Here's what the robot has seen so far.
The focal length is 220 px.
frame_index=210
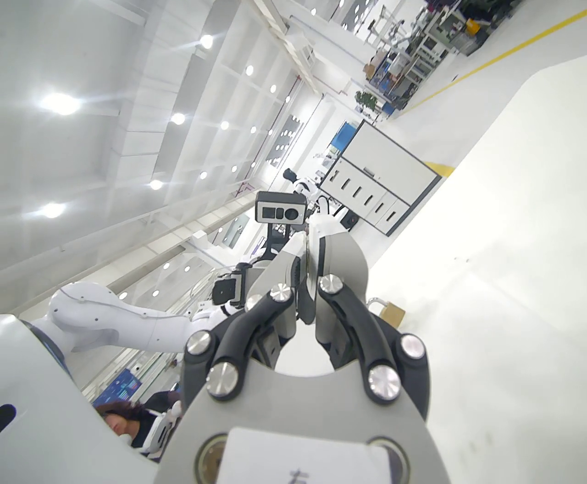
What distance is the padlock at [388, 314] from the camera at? About 1.2 feet.
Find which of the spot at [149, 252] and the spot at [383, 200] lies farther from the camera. The spot at [149, 252].
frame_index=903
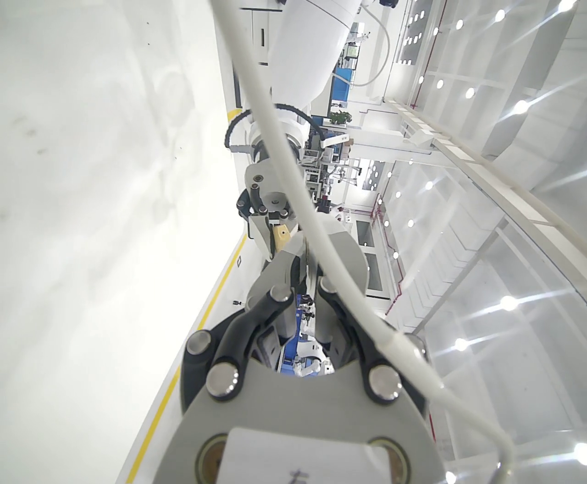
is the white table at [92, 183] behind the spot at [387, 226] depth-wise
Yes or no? No.
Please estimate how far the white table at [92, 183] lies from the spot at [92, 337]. About 0.6 feet.
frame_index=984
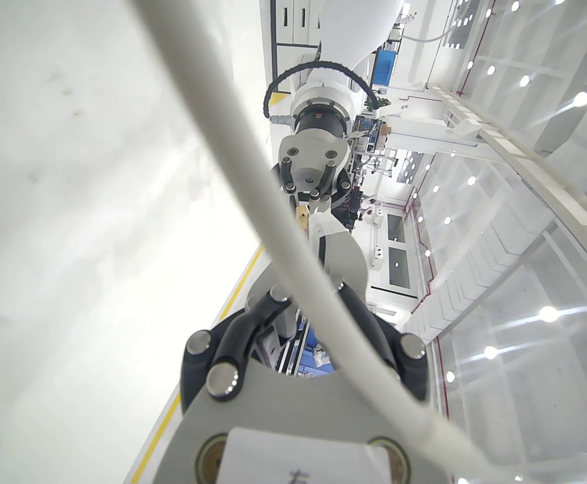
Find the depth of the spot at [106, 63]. About 0.6 feet.
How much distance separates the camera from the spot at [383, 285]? About 20.8 feet.
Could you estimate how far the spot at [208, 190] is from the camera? About 1.3 feet.
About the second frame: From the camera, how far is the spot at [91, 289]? About 0.8 feet.
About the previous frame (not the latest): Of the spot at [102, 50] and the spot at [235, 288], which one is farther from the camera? The spot at [235, 288].
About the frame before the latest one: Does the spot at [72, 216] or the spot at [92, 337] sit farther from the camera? The spot at [92, 337].
